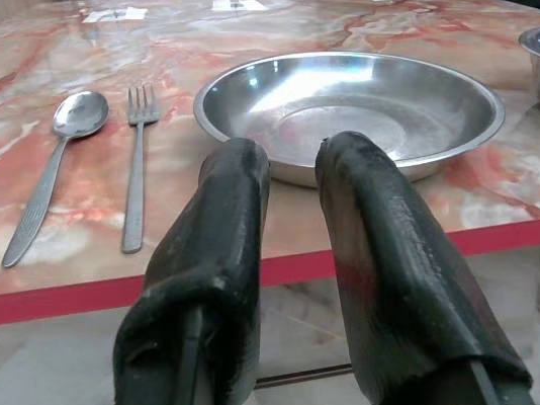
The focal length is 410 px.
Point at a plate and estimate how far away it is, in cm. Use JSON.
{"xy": [349, 108], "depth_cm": 30.2}
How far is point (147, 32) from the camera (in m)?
0.573
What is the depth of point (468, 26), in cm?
54.5
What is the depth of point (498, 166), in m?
0.243
